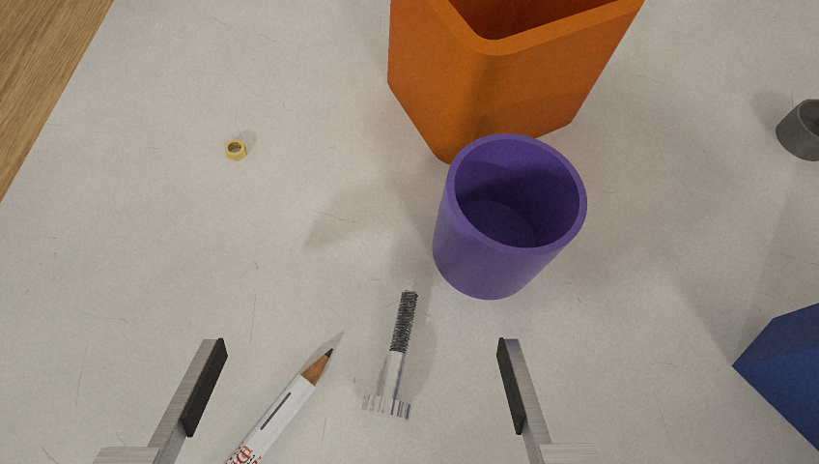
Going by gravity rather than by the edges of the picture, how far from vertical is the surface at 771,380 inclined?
0°

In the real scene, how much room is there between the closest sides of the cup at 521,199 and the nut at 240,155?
4.2 inches

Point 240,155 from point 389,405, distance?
5.8 inches

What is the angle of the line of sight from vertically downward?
27°

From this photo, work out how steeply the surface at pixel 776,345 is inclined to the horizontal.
90°

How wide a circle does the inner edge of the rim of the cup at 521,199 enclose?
1.9 inches

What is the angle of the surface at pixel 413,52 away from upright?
0°

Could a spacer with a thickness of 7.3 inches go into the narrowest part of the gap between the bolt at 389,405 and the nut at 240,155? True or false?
false

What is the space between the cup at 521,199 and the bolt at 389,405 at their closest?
0.7 inches

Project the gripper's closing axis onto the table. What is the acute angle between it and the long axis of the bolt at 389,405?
78°

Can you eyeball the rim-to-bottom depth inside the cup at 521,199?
1.9 inches

